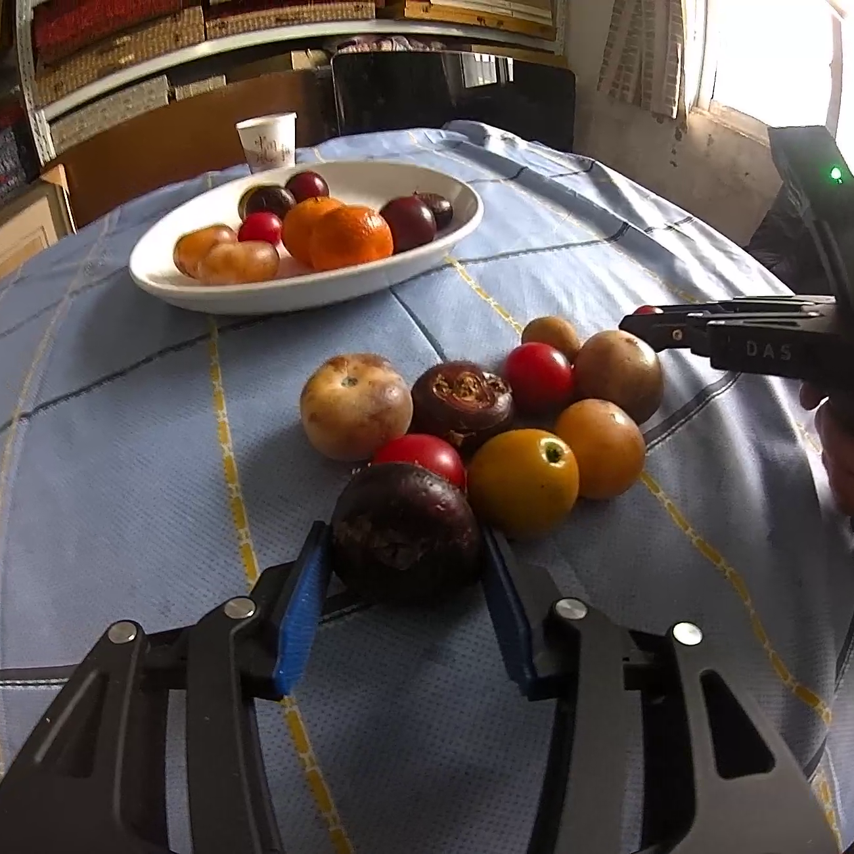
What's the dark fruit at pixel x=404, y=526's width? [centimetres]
approximately 4.0 cm
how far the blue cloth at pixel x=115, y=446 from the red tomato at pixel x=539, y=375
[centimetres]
approximately 19.8 cm
